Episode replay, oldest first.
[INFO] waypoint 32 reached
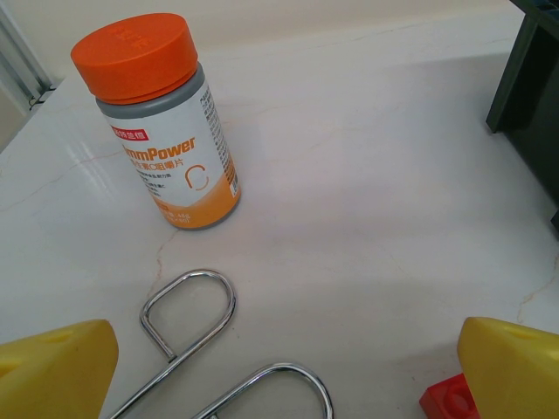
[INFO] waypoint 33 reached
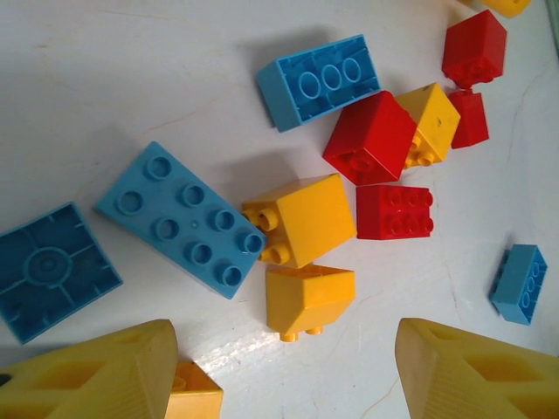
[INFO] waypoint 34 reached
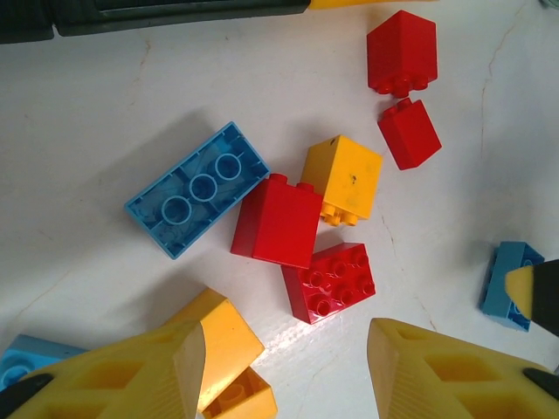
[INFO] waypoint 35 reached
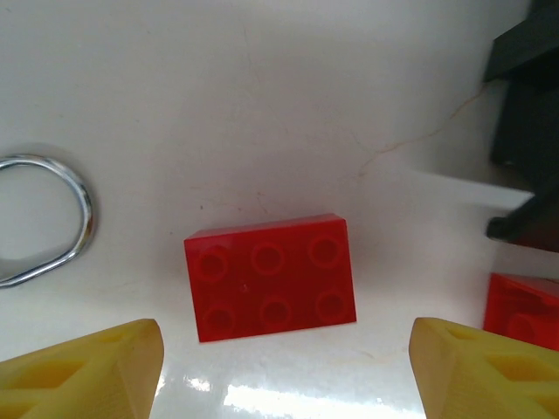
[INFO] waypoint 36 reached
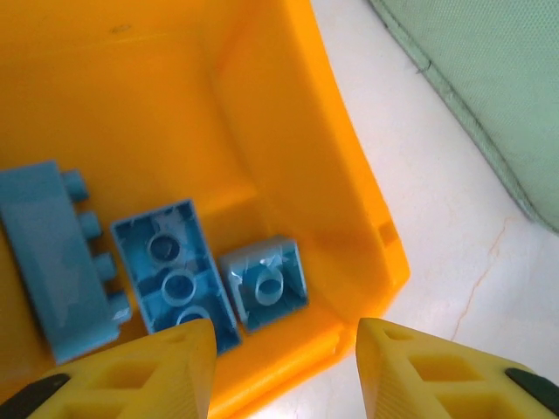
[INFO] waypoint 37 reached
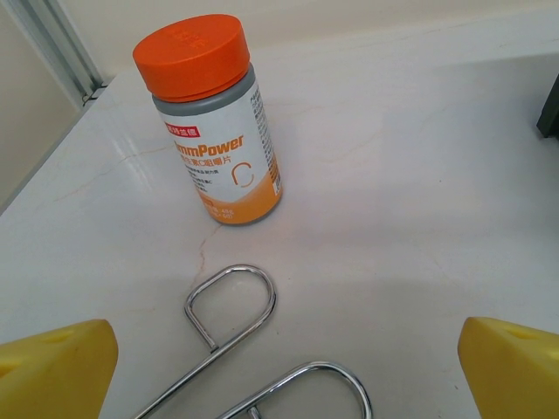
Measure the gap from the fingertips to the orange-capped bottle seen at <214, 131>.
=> Approximately 4.2 in
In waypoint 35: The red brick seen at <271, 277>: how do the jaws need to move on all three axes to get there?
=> Left by 0.2 in, then up by 0.5 in, then forward by 0.4 in
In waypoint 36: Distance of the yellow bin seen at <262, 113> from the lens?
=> Approximately 5.4 in
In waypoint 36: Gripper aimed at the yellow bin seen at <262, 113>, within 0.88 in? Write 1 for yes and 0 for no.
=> 0
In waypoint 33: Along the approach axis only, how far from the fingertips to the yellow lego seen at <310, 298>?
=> Approximately 1.9 in
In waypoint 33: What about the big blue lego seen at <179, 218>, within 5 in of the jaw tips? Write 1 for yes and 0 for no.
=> 1
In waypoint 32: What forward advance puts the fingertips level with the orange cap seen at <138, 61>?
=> Approximately 3.1 in
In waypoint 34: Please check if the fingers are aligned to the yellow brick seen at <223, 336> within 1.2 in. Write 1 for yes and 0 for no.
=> 0
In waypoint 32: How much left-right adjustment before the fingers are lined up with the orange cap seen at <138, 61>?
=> Left by 2.3 in
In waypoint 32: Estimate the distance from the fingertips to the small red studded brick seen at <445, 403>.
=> Approximately 2.7 in
